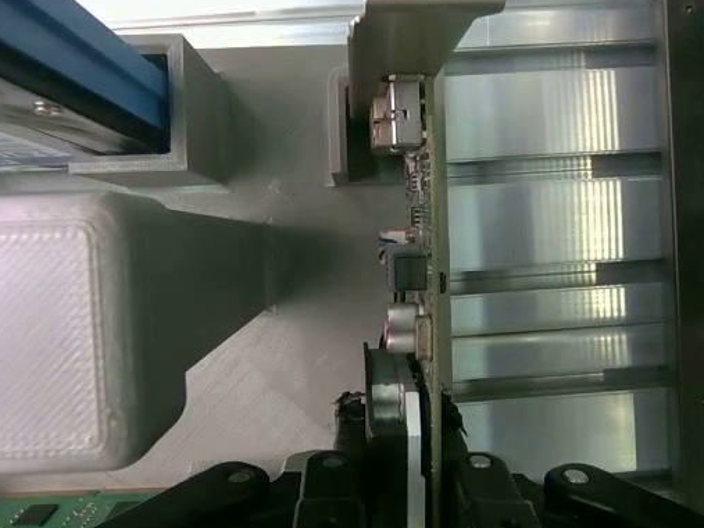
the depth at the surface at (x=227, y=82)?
It's roughly 19.1 cm from the lens.
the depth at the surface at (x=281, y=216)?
It's roughly 19.2 cm from the lens.
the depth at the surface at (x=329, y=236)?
It's roughly 19.3 cm from the lens.
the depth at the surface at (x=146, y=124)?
It's roughly 14.3 cm from the lens.
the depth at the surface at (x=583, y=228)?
It's roughly 19.7 cm from the lens.
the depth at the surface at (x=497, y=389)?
It's roughly 20.1 cm from the lens.
